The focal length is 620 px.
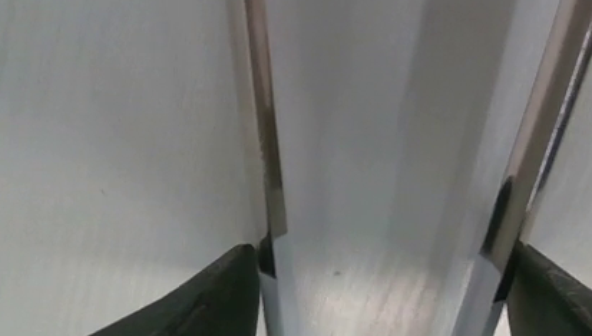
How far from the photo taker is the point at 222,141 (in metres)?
0.146

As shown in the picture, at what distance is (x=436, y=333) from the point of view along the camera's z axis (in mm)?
154

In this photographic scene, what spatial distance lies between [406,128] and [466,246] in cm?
3.3

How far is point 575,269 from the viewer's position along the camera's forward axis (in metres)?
0.144

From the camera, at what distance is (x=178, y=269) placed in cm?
15.7

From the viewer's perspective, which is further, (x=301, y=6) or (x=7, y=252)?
(x=7, y=252)

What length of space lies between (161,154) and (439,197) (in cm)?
6.5

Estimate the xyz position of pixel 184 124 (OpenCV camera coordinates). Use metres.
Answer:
(-0.025, -0.010, 0.145)

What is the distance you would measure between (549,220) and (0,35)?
0.429ft

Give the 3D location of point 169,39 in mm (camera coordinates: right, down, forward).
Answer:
(-27, -28, 140)

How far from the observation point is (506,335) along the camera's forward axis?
0.152 meters

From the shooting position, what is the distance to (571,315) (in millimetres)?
92

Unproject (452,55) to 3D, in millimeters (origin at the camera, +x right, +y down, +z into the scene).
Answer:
(34, -25, 133)

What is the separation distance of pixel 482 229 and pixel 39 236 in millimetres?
107

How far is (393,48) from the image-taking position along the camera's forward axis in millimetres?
134

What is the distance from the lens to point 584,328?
0.283 ft

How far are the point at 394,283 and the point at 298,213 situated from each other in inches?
1.18

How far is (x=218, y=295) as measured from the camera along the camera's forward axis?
0.116 metres

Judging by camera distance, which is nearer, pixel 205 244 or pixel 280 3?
pixel 280 3

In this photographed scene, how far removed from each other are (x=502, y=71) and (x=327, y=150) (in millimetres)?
43

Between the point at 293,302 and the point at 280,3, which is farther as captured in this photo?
the point at 293,302
